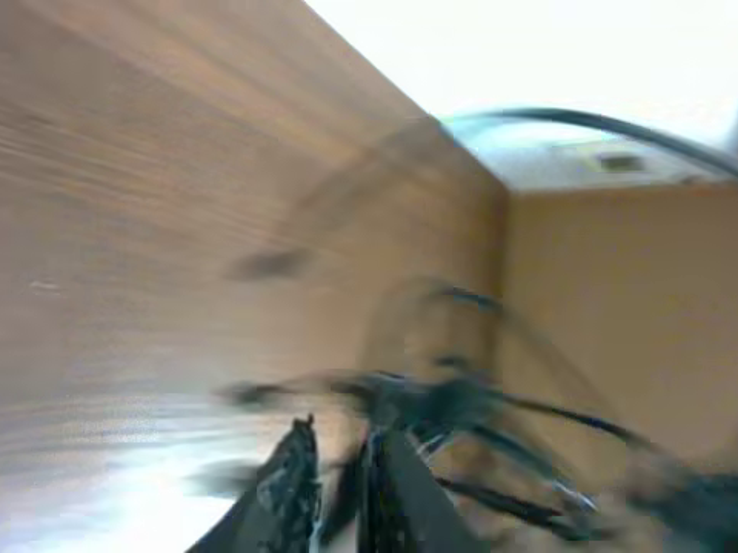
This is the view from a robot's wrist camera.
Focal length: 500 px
Between pixel (500, 165) and pixel (526, 36), the greater distance from the camera belongs to pixel (500, 165).
Seen from the camera, pixel (36, 366) lies at a depth of 297 mm.
The range from the camera to pixel (721, 128) is 696 mm.
Of pixel (279, 155) and pixel (209, 174), the more distant from the viewpoint is pixel (279, 155).
The estimated depth of pixel (732, 241) from the camera is 880 mm.
